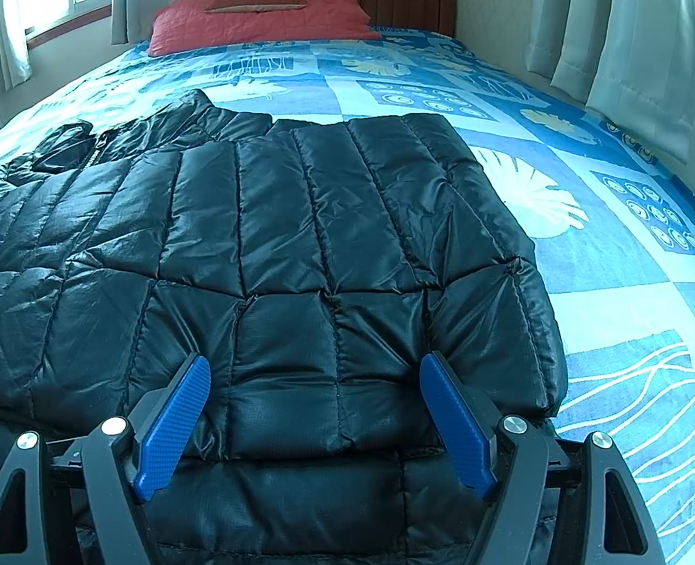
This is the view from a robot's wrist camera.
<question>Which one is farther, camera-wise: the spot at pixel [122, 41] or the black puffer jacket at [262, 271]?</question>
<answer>The spot at pixel [122, 41] is more distant.</answer>
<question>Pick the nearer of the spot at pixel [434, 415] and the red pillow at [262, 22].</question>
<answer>The spot at pixel [434, 415] is nearer.</answer>
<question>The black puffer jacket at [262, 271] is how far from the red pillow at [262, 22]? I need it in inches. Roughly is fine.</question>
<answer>43 in or so.</answer>
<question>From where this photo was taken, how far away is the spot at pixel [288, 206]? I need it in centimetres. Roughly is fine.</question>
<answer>The depth is 15 cm.</answer>
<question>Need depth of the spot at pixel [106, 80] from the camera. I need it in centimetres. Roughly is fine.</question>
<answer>The spot at pixel [106, 80] sits about 55 cm away.</answer>
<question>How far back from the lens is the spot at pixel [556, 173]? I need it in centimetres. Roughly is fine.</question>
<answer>Its depth is about 26 cm.</answer>
